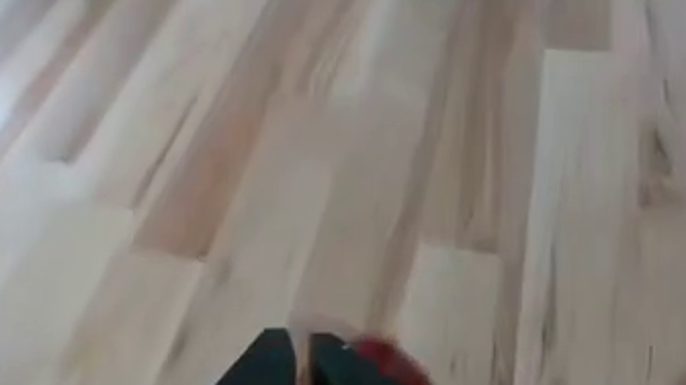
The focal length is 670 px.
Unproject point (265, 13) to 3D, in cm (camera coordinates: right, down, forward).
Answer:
(-5.0, -11.1, 42.2)

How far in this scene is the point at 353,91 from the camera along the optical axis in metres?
0.367

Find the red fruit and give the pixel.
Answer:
(400, 369)

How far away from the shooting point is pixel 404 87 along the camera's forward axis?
1.207 feet

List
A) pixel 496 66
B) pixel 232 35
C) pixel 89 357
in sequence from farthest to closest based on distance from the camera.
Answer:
1. pixel 232 35
2. pixel 496 66
3. pixel 89 357

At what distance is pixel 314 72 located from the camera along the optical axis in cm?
38.0

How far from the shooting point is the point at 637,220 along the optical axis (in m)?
0.302

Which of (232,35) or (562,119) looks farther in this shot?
(232,35)

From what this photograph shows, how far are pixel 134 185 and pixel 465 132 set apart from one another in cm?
16.6

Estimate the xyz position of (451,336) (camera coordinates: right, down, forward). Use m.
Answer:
(0.041, 0.057, 0.264)

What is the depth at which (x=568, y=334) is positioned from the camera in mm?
265

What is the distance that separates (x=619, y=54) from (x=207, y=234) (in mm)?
236

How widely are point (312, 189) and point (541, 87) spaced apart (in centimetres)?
13.3

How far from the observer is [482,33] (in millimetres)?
397

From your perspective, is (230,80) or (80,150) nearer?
(80,150)

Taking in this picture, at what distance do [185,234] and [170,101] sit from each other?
0.327 ft

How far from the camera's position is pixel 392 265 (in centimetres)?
28.8

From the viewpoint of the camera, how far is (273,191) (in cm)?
31.9
